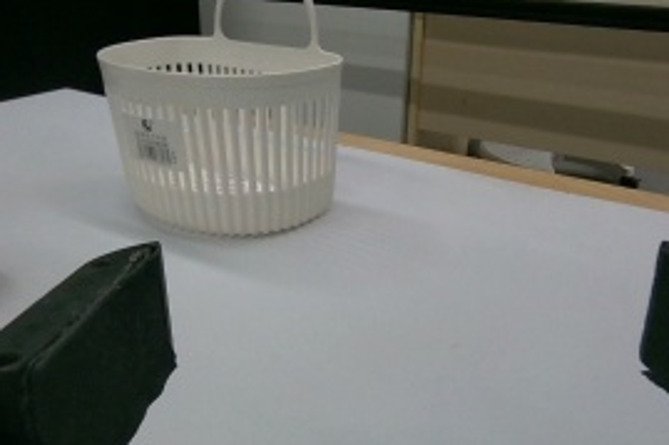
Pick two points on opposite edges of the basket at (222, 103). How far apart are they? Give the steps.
Real span ~ 14.3 cm
Edges: (114, 130), (339, 78)
Apparent span = sqrt((339 - 114)**2 + (130 - 78)**2) = 231 px
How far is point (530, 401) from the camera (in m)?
0.217
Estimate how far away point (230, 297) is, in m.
0.279
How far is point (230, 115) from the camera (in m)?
0.295
